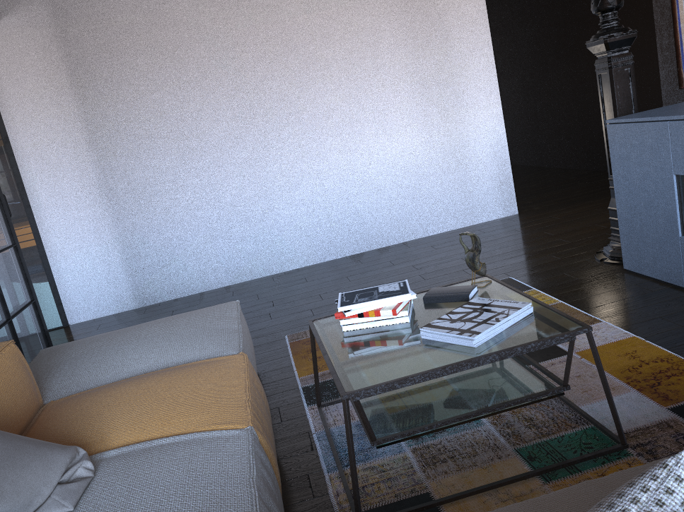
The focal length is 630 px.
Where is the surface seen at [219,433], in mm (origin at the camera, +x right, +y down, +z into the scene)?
(-338, 492, 1728)

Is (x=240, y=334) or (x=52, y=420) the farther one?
(x=240, y=334)

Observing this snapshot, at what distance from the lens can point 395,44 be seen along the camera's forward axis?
5.17m

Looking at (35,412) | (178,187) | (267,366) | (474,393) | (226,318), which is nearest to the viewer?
(474,393)

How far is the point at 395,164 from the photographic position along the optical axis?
534cm

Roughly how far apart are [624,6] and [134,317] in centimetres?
518

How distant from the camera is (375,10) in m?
5.09

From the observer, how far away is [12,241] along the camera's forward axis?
155 inches

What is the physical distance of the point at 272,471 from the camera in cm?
172

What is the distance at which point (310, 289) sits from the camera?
4558mm

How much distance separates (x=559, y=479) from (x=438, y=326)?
1.85ft

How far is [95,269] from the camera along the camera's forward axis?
16.6 ft

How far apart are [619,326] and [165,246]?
3569mm

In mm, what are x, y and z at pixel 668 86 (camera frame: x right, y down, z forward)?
(2929, -1522, 5650)

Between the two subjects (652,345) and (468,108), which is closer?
(652,345)

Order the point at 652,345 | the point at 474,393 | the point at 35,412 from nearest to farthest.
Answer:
the point at 474,393
the point at 35,412
the point at 652,345

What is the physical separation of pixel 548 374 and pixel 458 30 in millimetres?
3950

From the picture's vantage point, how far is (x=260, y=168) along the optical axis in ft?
16.9

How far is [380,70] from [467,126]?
889 mm

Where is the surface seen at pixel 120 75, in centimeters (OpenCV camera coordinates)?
(-171, -140, 484)

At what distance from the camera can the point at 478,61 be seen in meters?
5.31

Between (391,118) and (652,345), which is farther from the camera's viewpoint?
(391,118)

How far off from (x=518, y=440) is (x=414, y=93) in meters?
3.76
